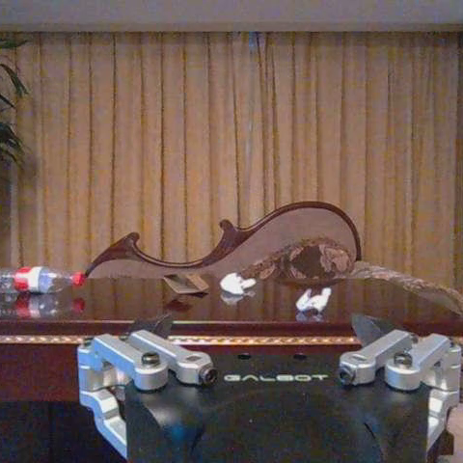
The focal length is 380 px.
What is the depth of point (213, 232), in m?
2.785
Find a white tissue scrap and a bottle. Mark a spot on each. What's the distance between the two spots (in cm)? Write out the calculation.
White tissue scrap: pixel (308, 301), depth ≈ 70.5 cm
Bottle: pixel (27, 279), depth ≈ 86.4 cm
Gap across the image ≈ 62.0 cm
Depth gap = 86.4 - 70.5 = 15.9 cm
Total distance = sqrt(gap across the image^2 + depth gap^2) = sqrt(62.0^2 + 15.9^2) = 64.0 cm
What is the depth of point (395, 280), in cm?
156.4
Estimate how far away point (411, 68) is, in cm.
276.4
